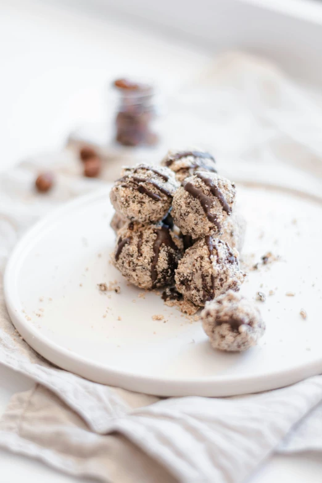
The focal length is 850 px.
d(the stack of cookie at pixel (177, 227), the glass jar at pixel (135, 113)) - 23.6 cm.
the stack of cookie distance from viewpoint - 54.3 cm.
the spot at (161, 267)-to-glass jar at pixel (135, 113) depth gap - 23.9 cm.
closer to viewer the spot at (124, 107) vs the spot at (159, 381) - The spot at (159, 381).
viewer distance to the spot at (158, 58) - 99.8 cm.
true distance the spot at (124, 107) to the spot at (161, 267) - 27.3 cm.
